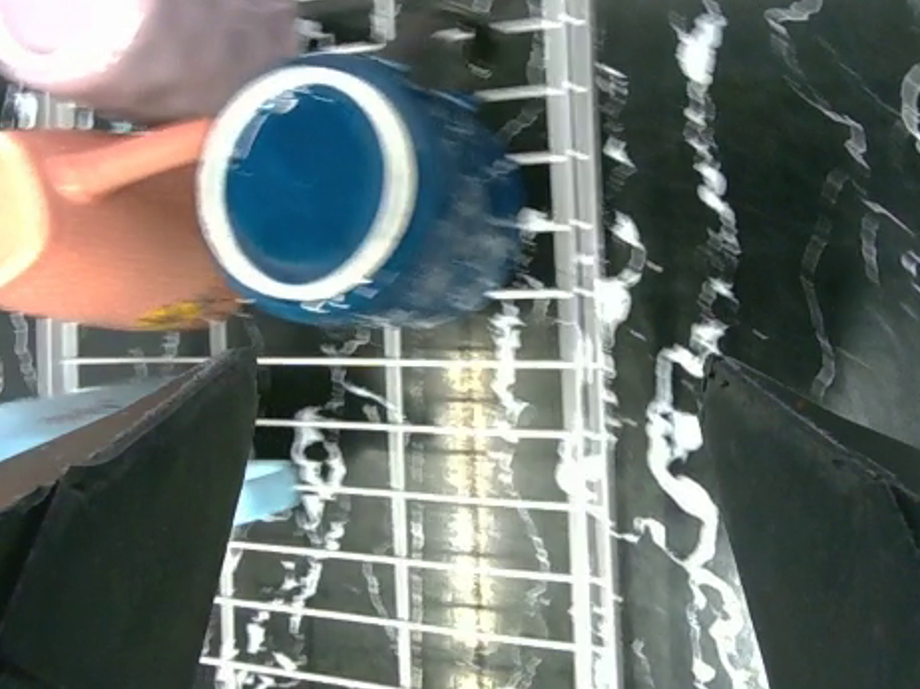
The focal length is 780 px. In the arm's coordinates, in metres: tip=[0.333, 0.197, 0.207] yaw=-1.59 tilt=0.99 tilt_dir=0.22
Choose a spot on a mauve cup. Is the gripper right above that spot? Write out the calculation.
Mauve cup: at (112, 2)
Going straight down, the gripper lands at: (633, 355)
Error right in the image ≈ -0.147 m
Error up in the image ≈ 0.119 m
Image right, in the arm's axes = (cos(yaw), sin(yaw)) = (cos(-1.59), sin(-1.59)) = (-0.019, -1.000)
Image up, in the arm's axes = (-sin(yaw), cos(yaw)) = (1.000, -0.019)
Move = error right × image right + error up × image up = -0.147 × (-0.019, -1.000) + 0.119 × (1.000, -0.019) = (0.122, 0.145) m
Goal = tip + move = (0.333, 0.197) + (0.122, 0.145) = (0.455, 0.342) m
Length of the move = √(0.122² + 0.145²) = 0.189 m
Lined up (within 0.02 m)? 0.189 ≥ 0.02, so no
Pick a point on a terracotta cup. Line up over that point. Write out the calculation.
Terracotta cup: at (118, 257)
Going straight down, the gripper lands at: (633, 355)
Error right in the image ≈ -0.154 m
Error up in the image ≈ 0.035 m
Image right, in the arm's axes = (cos(yaw), sin(yaw)) = (cos(-1.59), sin(-1.59)) = (-0.019, -1.000)
Image up, in the arm's axes = (-sin(yaw), cos(yaw)) = (1.000, -0.019)
Move = error right × image right + error up × image up = -0.154 × (-0.019, -1.000) + 0.035 × (1.000, -0.019) = (0.038, 0.153) m
Goal = tip + move = (0.333, 0.197) + (0.038, 0.153) = (0.371, 0.350) m
Length of the move = √(0.038² + 0.153²) = 0.158 m
Lined up already (within 0.02 m)? 0.158 ≥ 0.02, so no
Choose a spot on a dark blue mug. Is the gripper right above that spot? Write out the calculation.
Dark blue mug: at (361, 202)
Going straight down, the gripper lands at: (633, 355)
Error right in the image ≈ -0.056 m
Error up in the image ≈ 0.047 m
Image right, in the arm's axes = (cos(yaw), sin(yaw)) = (cos(-1.59), sin(-1.59)) = (-0.019, -1.000)
Image up, in the arm's axes = (-sin(yaw), cos(yaw)) = (1.000, -0.019)
Move = error right × image right + error up × image up = -0.056 × (-0.019, -1.000) + 0.047 × (1.000, -0.019) = (0.048, 0.055) m
Goal = tip + move = (0.333, 0.197) + (0.048, 0.055) = (0.381, 0.252) m
Length of the move = √(0.048² + 0.055²) = 0.073 m
Lined up (within 0.02 m)? 0.073 ≥ 0.02, so no
